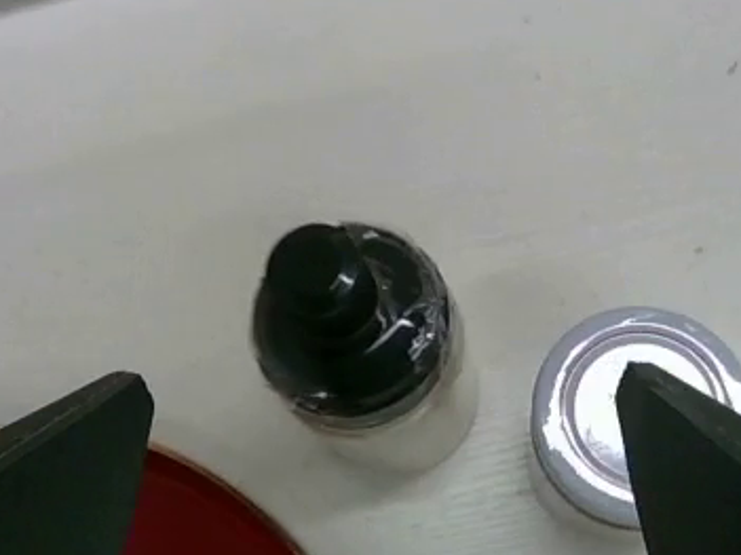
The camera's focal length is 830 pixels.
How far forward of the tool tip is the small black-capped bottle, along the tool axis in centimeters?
5.1 cm
